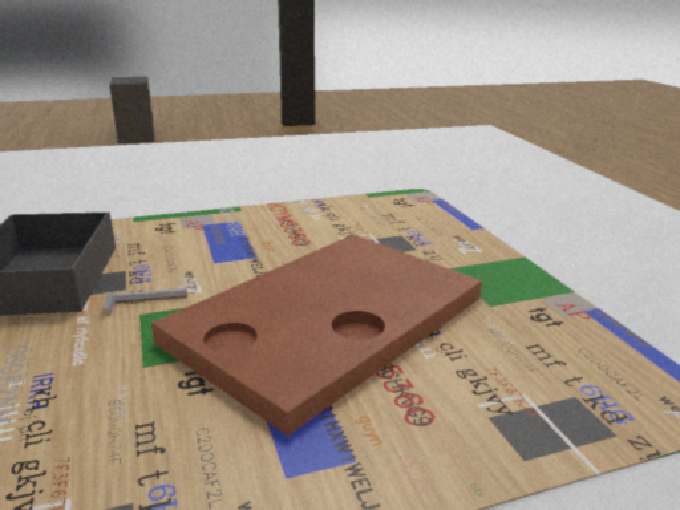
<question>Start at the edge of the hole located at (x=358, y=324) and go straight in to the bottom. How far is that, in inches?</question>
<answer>0.3</answer>
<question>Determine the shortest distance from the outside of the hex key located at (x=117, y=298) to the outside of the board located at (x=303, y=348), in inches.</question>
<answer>1.2</answer>
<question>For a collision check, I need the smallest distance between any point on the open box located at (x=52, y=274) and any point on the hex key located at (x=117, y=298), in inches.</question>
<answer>0.5</answer>
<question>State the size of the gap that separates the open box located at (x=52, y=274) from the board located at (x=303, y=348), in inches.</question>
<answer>2.6</answer>
